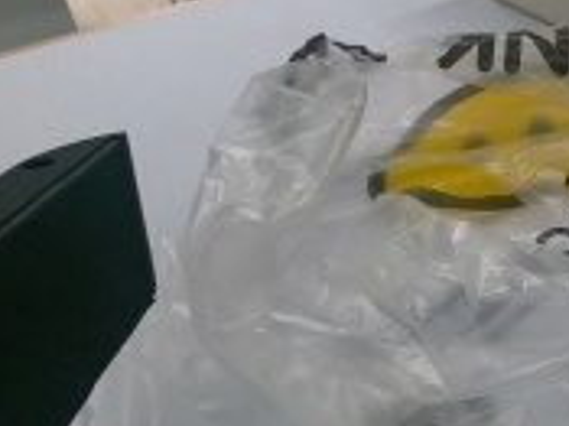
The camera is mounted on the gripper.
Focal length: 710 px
Give me the range from the camera to the spot at column 76, row 47. approx. 436mm
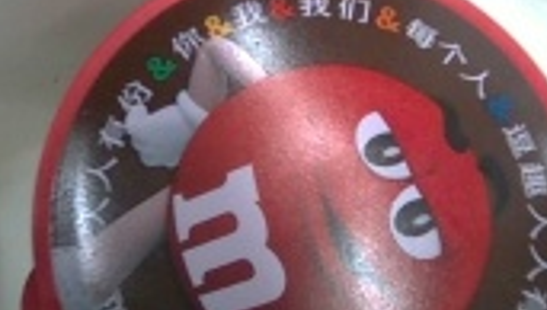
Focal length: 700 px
Give me the range from the camera to the spot at column 369, row 30. approx. 82mm
